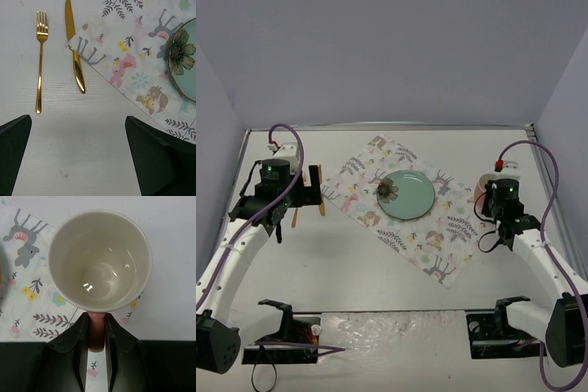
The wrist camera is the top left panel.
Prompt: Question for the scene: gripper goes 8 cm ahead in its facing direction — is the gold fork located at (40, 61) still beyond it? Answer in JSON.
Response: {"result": true}

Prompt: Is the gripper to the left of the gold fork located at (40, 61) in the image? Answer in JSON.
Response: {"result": false}

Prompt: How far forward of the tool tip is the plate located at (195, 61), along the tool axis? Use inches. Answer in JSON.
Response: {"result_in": 8.3}

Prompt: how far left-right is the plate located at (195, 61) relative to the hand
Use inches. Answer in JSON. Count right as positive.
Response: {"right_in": 10.0}

